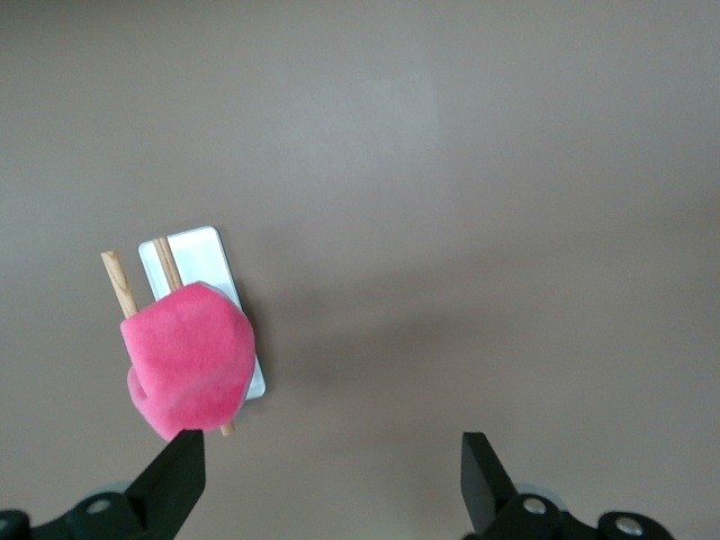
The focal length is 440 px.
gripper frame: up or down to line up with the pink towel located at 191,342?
down
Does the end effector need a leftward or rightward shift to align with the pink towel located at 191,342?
left
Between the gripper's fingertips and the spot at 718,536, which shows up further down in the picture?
the spot at 718,536
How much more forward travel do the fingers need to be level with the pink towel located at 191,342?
11.7 inches
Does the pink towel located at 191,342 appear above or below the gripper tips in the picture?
above
